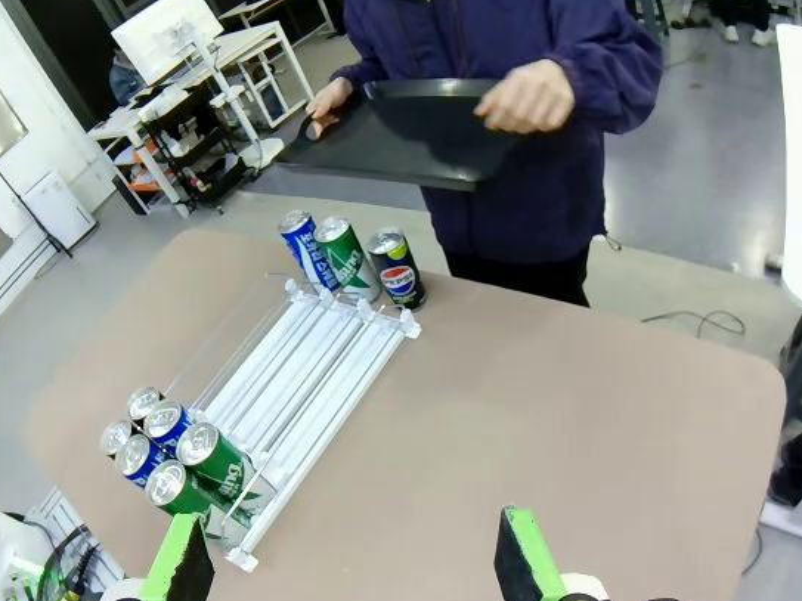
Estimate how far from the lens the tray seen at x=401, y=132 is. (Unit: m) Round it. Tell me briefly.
0.75m or so.
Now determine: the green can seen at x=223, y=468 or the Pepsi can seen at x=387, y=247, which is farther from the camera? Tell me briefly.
The Pepsi can is more distant.
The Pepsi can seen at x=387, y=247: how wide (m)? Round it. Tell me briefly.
Just about 0.05m.
